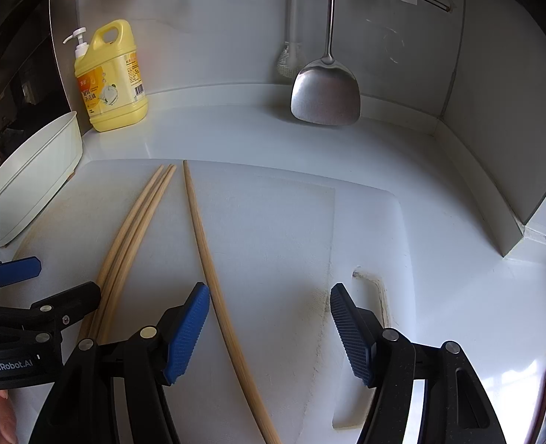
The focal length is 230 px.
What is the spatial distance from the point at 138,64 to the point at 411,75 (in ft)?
1.64

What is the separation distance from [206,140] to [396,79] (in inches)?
12.58

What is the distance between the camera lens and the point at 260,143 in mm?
258

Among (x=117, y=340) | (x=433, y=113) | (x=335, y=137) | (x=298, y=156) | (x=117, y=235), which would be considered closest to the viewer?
(x=117, y=340)

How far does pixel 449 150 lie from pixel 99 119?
0.63 meters

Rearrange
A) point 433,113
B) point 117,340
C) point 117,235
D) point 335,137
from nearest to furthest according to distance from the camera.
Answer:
point 117,340 < point 117,235 < point 335,137 < point 433,113

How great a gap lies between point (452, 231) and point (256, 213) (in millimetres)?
188

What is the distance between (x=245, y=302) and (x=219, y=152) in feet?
0.59

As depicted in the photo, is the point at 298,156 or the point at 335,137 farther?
the point at 335,137

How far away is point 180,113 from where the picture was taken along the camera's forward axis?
35.1 centimetres

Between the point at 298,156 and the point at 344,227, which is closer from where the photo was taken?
the point at 344,227

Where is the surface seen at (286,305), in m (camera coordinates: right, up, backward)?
(0.007, -0.046, -0.121)

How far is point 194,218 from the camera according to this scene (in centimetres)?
16.1

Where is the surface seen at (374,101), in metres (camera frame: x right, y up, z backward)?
(0.169, 0.204, -0.316)

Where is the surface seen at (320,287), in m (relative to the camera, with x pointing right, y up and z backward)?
(0.028, -0.038, -0.129)

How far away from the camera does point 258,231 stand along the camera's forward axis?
15.6cm

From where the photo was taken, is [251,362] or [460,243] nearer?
[251,362]

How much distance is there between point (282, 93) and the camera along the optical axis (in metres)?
0.34

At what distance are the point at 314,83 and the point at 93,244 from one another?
307mm

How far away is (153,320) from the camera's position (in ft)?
0.36

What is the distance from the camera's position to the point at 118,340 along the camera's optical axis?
9.8 centimetres

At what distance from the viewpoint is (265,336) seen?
0.11 meters

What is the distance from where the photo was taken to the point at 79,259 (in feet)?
0.44
